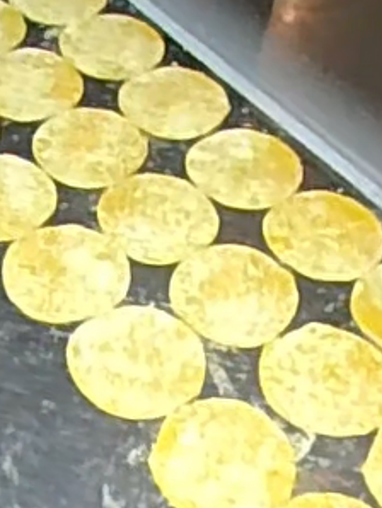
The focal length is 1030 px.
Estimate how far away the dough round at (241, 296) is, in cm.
68.1
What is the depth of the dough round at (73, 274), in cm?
69.0
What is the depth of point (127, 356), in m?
0.643
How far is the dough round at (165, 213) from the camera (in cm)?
72.7
